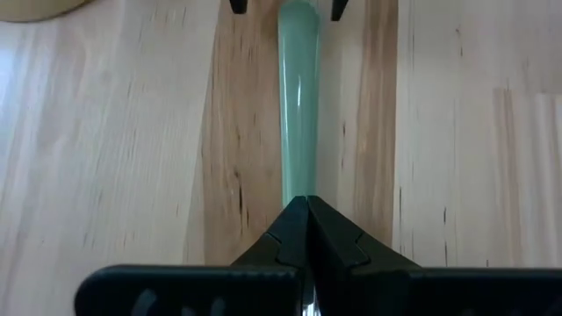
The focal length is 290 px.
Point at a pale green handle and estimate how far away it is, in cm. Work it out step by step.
Pixel: (299, 18)
Edges: (280, 103), (317, 103)
Apparent size = 317 - 280 = 37 px
Actual size ≈ 1.6 cm
Distance from the camera = focal length * actual size / apparent size = 290 * 1.6 / 37 = 12.5 cm
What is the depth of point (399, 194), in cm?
12.2
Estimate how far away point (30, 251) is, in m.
0.112
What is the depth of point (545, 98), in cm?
13.2
